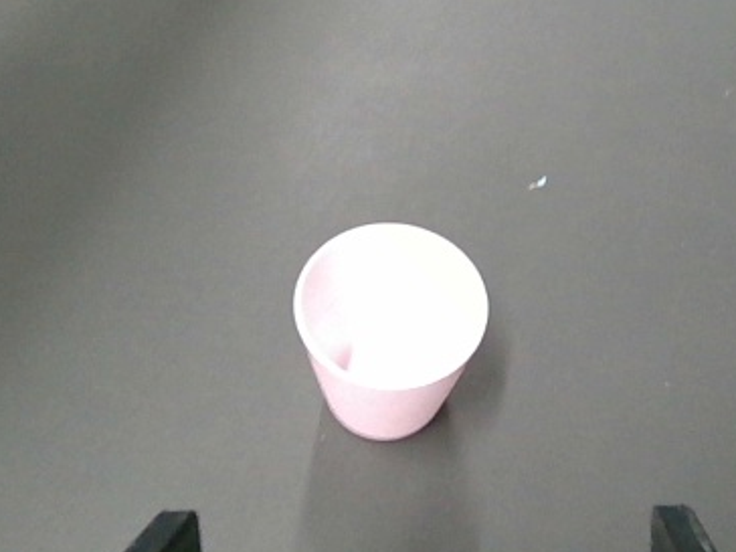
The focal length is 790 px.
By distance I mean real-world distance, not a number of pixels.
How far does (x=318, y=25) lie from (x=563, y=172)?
0.623 feet

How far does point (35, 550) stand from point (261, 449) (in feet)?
0.318

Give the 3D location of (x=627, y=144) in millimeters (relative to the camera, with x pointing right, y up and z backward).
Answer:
(162, 82, -471)

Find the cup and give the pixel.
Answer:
(389, 332)

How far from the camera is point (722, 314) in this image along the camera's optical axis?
0.407 meters

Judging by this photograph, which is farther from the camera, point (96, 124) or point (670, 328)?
point (96, 124)

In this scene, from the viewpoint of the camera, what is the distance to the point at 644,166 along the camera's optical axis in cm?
46.1

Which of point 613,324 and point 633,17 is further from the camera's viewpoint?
point 633,17

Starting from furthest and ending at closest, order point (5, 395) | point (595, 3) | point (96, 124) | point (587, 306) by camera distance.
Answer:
point (595, 3) > point (96, 124) > point (587, 306) > point (5, 395)

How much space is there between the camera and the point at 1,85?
48.1cm

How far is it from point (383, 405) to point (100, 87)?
284 mm

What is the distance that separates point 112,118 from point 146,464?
0.210 meters

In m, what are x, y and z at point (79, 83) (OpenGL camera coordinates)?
(-0.167, 0.113, -0.484)

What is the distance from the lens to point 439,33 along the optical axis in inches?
20.40

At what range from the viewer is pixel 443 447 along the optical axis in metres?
0.367

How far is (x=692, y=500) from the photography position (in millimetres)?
352

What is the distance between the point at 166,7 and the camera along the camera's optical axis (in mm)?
523

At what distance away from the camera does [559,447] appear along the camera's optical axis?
36.6cm
